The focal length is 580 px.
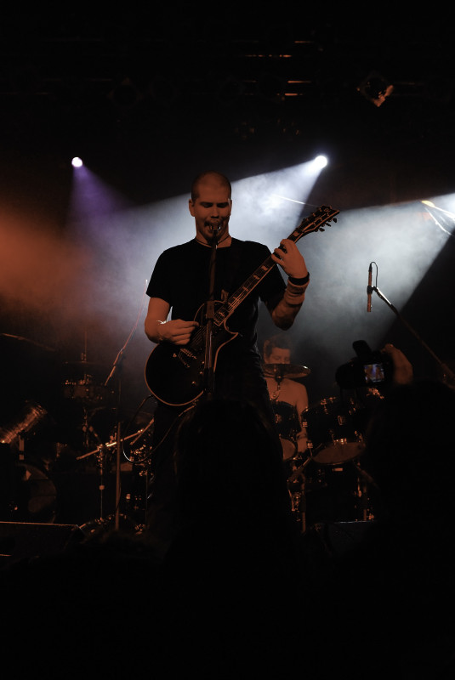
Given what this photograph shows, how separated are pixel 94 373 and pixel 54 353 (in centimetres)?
115

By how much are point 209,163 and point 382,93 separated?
2.28 meters

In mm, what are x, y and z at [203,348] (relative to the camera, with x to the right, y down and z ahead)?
(-134, 50, 3252)

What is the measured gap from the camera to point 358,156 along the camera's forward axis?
292 inches

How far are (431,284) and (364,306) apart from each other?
0.92m

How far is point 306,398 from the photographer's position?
6.88m

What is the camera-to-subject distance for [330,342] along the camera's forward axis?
8023 mm

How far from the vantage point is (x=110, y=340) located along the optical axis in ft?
24.7

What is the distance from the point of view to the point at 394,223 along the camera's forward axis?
7676 mm

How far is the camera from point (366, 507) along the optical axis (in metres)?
5.96

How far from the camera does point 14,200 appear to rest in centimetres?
725

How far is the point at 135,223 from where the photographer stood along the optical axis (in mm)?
7523

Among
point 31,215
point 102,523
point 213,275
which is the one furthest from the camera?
point 31,215

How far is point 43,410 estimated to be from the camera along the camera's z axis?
629 cm

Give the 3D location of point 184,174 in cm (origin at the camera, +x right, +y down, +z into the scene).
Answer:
(-55, -213, 744)

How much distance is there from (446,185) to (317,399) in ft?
10.6

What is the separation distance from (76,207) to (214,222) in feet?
14.6

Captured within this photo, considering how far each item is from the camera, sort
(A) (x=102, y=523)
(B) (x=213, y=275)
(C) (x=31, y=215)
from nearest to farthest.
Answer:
(B) (x=213, y=275) < (A) (x=102, y=523) < (C) (x=31, y=215)

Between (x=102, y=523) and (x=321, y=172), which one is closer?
(x=102, y=523)

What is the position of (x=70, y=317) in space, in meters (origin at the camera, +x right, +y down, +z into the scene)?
(-2.02, -0.29, 7.43)

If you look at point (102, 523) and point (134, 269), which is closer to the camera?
point (102, 523)

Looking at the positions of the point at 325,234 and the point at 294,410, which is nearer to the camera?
the point at 294,410

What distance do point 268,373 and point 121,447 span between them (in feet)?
5.98
